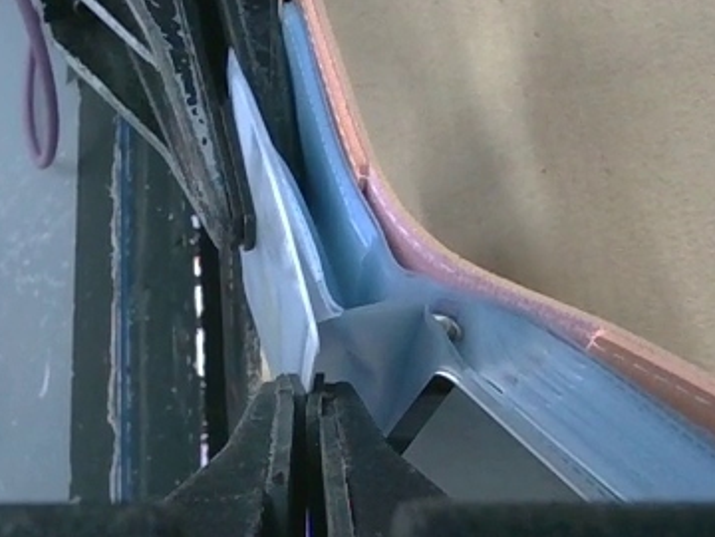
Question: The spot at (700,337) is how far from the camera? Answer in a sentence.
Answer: The camera sees the spot at (700,337) at a depth of 7.7 inches.

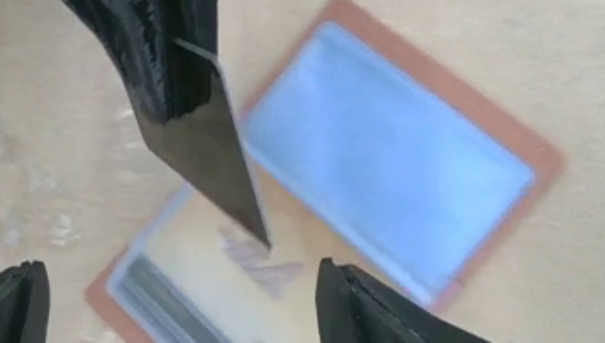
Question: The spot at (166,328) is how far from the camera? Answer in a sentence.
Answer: The camera sees the spot at (166,328) at a depth of 10.6 inches.

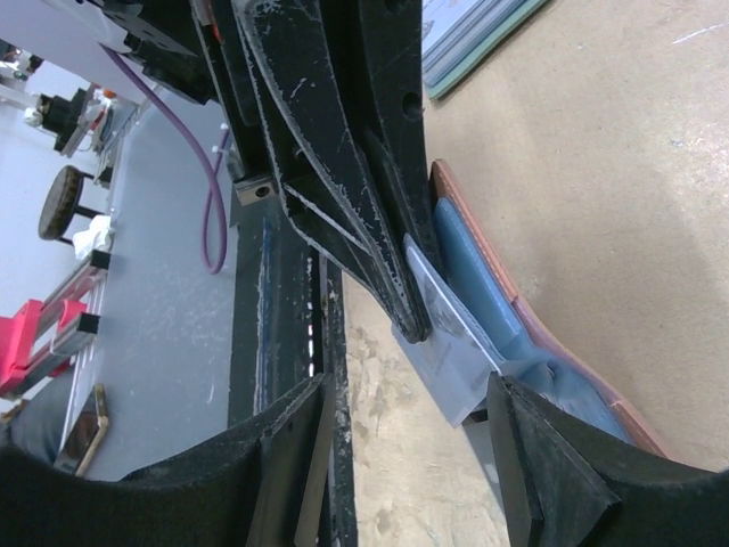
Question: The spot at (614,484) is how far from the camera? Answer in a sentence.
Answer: The camera sees the spot at (614,484) at a depth of 2.4 inches.

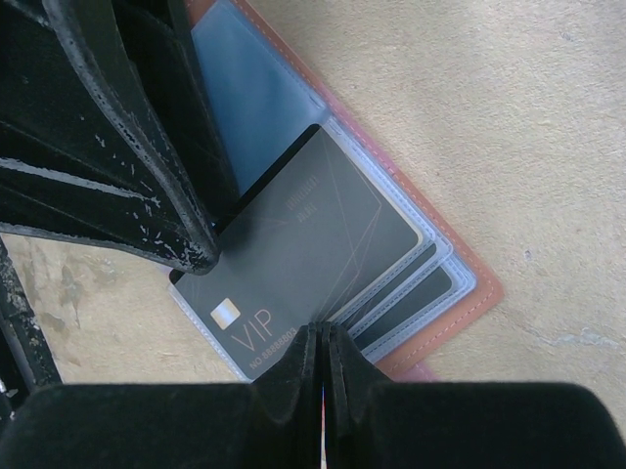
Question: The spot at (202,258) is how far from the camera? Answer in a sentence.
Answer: The camera sees the spot at (202,258) at a depth of 5.5 inches.

